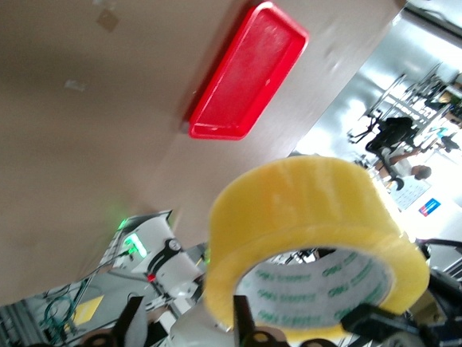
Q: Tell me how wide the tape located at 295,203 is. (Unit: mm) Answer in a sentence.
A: The tape located at 295,203 measures 124 mm across.
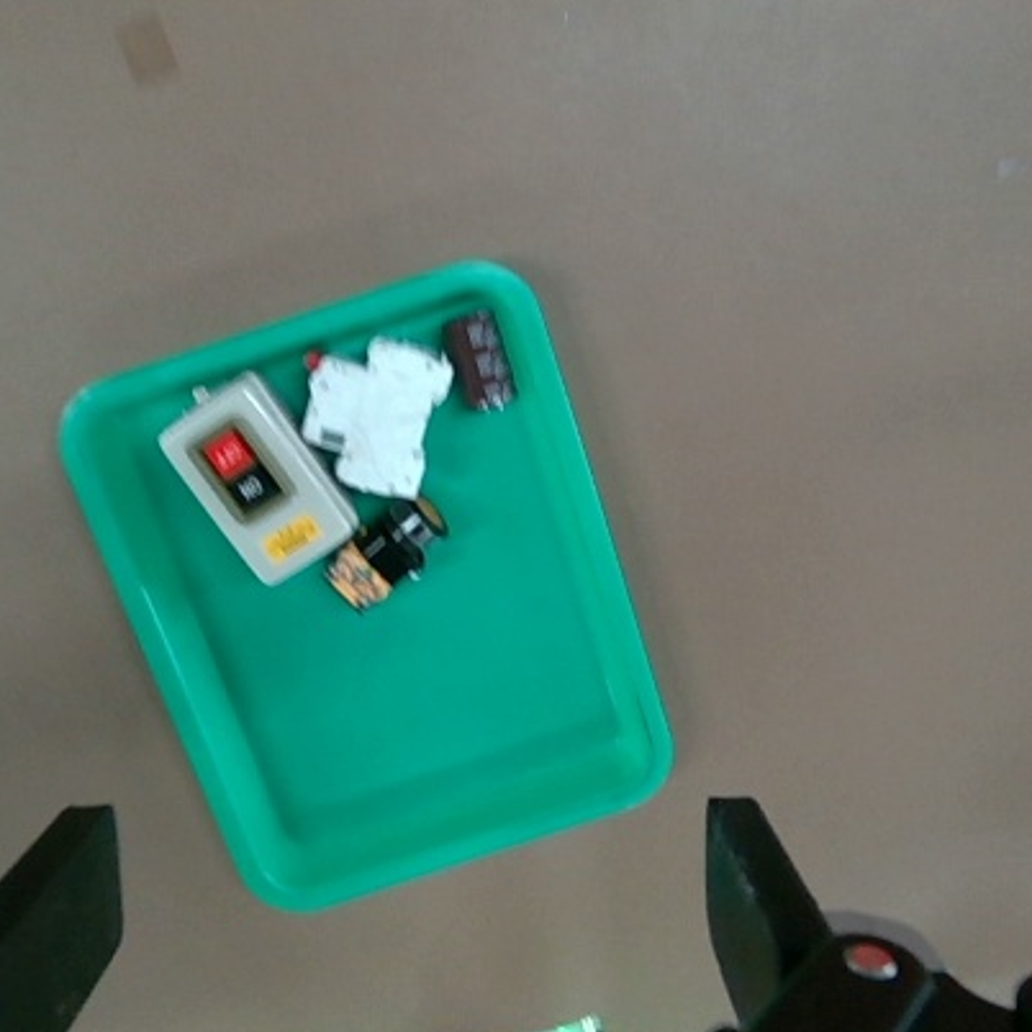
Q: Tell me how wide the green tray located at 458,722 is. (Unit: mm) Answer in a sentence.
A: The green tray located at 458,722 measures 265 mm across.
